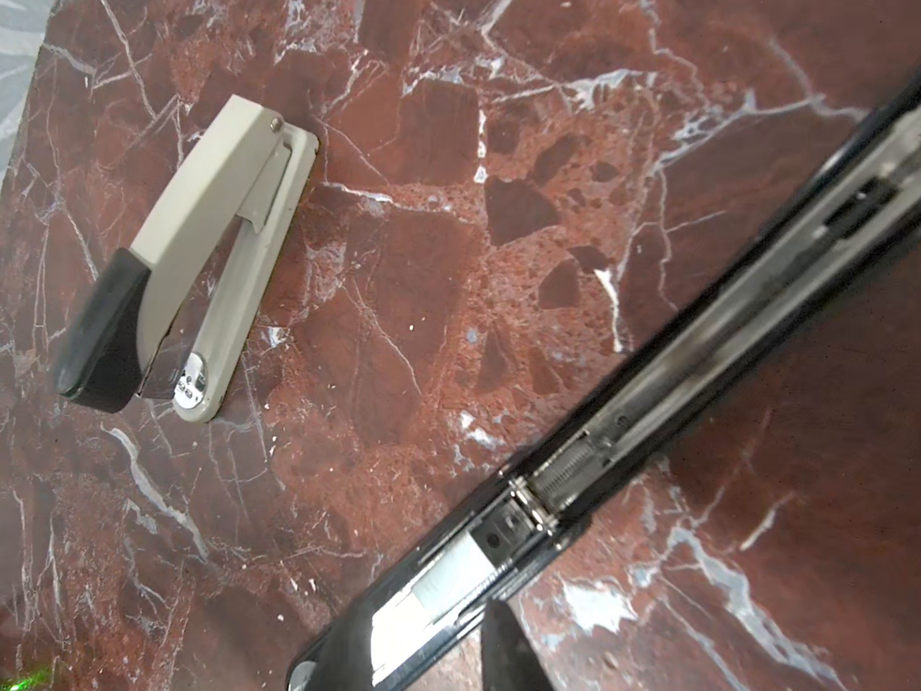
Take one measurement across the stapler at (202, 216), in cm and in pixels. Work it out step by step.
Real size: about 13.3 cm
Edge pixels: (133, 395), (248, 100)
Size in the image = sqrt((248 - 133)^2 + (395 - 100)^2) = 317 px
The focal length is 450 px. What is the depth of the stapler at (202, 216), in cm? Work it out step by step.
Depth = focal length * real size / size in the image = 450 * 13.3 / 317 = 18.9 cm
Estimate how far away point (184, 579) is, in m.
0.24
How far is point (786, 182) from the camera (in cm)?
13.1
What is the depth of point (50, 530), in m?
0.32
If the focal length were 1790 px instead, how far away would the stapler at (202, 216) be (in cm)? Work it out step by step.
Depth = focal length * real size / size in the image = 1790 * 13.3 / 317 = 75.1 cm
